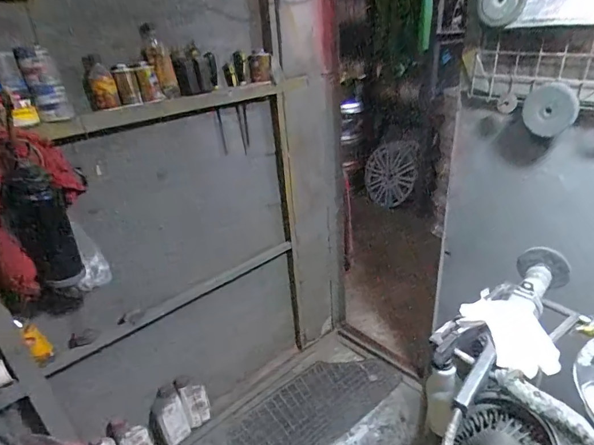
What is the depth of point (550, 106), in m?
1.023
